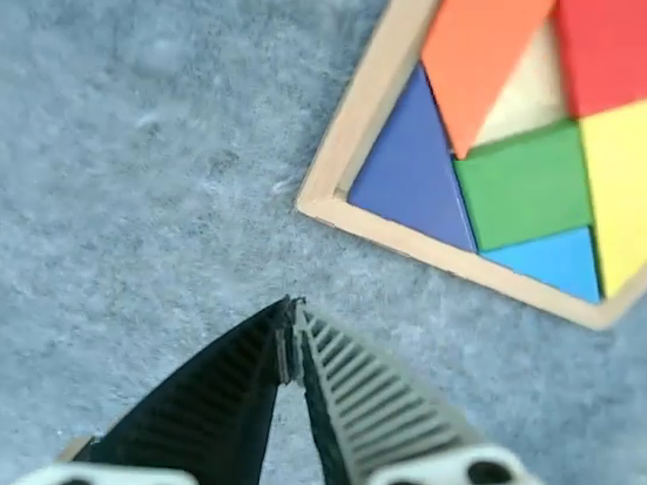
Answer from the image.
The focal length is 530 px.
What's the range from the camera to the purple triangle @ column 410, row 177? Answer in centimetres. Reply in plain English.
Close to 16.5 cm.
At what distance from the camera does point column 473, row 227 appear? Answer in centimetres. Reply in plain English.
17.2 cm or so.
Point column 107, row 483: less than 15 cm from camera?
yes
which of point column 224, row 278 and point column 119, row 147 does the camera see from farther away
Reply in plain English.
Point column 224, row 278 is further.
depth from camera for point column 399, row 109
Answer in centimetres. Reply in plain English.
Roughly 15.4 cm.
